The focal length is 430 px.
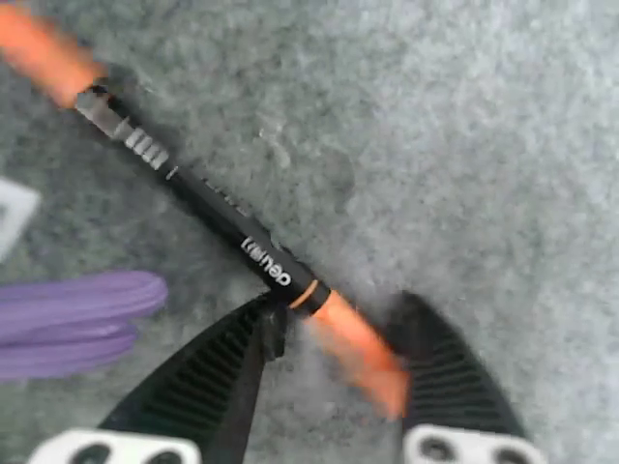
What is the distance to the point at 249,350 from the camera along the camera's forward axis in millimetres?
103

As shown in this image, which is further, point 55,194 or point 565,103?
point 565,103

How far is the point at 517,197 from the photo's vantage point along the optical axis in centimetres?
13.2

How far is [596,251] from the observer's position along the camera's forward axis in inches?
5.41

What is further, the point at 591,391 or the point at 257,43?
the point at 591,391

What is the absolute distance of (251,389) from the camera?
104mm

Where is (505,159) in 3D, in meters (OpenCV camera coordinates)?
(0.056, -0.022, 0.131)

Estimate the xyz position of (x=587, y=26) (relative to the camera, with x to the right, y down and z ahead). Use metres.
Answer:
(0.084, -0.064, 0.136)

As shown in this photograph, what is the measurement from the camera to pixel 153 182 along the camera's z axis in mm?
112

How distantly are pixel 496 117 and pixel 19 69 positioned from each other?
12.9 cm

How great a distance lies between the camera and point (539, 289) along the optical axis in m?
0.134

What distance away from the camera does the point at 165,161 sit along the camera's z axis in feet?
0.359

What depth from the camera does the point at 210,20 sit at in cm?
11.5

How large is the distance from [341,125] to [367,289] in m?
0.047

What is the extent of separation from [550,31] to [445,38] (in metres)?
0.035

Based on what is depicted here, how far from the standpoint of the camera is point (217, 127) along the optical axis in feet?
0.379

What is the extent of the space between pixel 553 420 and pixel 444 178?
0.083m

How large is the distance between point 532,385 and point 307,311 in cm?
7.6

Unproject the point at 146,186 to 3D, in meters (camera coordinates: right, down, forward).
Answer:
(-0.044, -0.012, 0.113)

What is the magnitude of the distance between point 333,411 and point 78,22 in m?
0.122

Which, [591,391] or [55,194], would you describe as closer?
[55,194]
